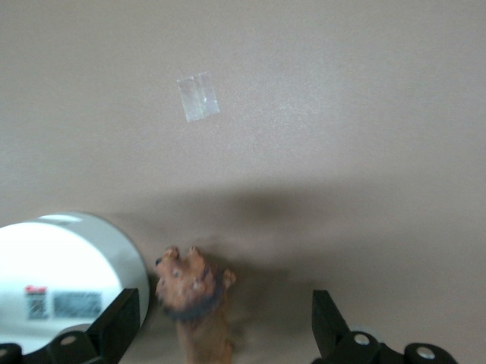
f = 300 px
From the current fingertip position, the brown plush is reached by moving one centimetre left, two centimetres up and two centimetres back.
